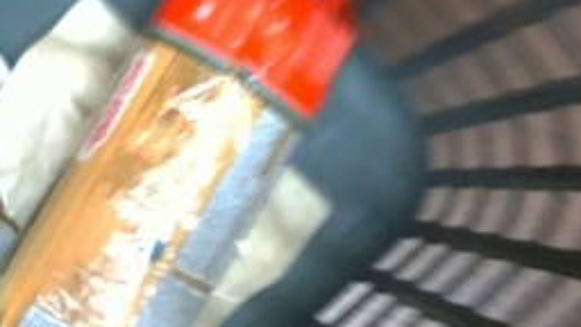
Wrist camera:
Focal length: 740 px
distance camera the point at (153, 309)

296 millimetres

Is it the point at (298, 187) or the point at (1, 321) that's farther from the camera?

The point at (298, 187)

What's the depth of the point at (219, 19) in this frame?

303 millimetres

